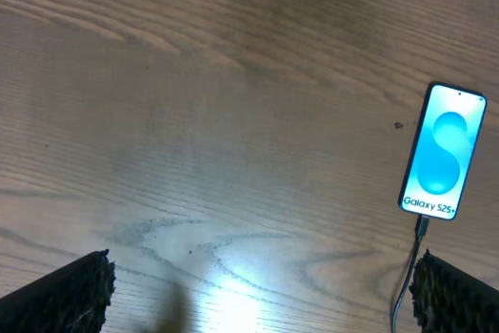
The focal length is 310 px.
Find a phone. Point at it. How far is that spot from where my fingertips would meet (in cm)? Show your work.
Where the fingertips would meet: pixel (262, 271), depth ~ 9.5 cm
Phone: pixel (451, 114), depth ~ 37.3 cm
Ahead = object depth - fingertip depth = 37.3 - 9.5 = 27.8 cm
Right of the fingertips ~ 22.7 cm
Down from the fingertips ~ -9.1 cm
Total distance = sqrt(ahead**2 + right**2 + down**2) = sqrt(27.8**2 + 22.7**2 + (-9.1)**2) = 37.0 cm
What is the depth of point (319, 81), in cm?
36.4
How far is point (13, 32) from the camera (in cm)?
32.8
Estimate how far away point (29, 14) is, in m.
0.328
